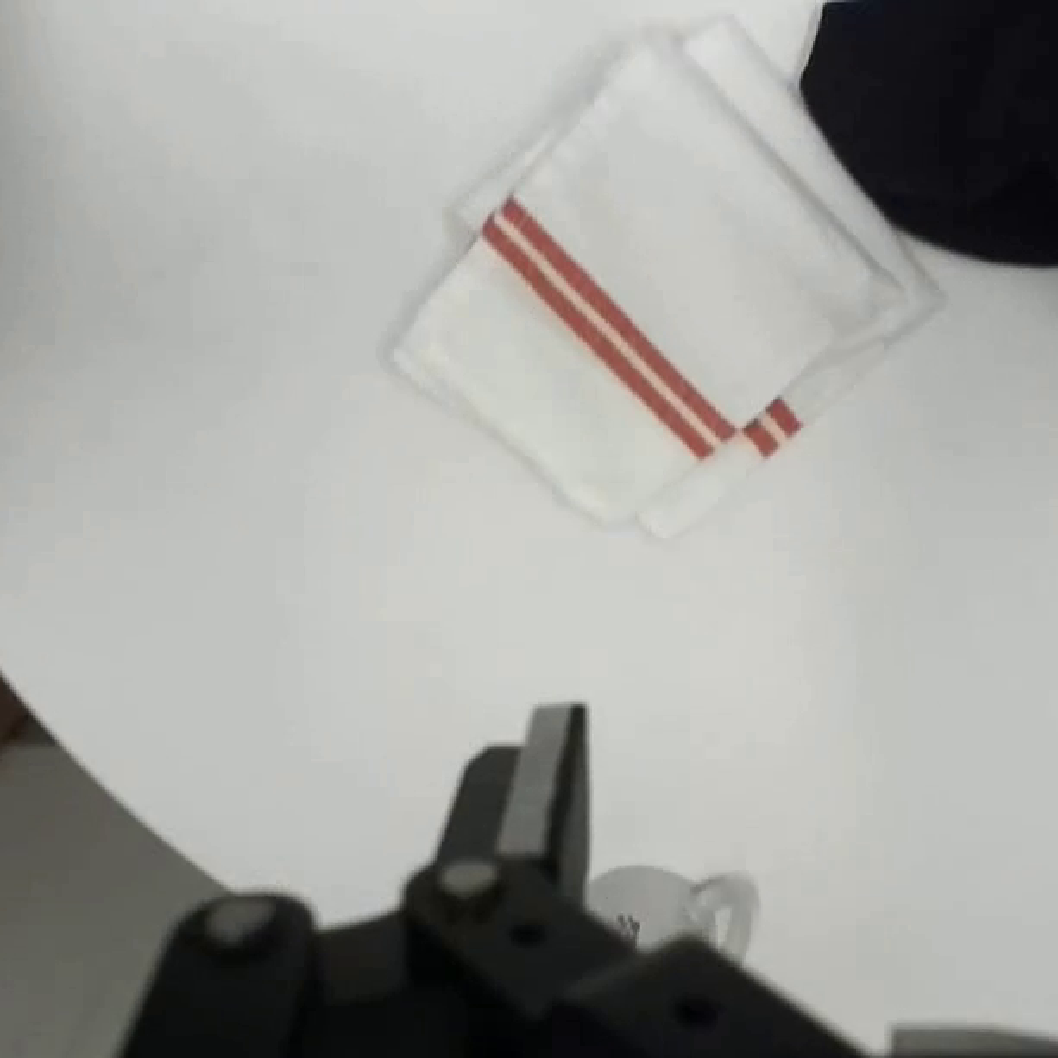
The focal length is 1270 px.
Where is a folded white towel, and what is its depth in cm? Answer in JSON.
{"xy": [692, 245], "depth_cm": 50.4}
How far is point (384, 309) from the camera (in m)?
0.561
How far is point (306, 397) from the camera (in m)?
0.589
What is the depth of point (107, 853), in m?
1.507
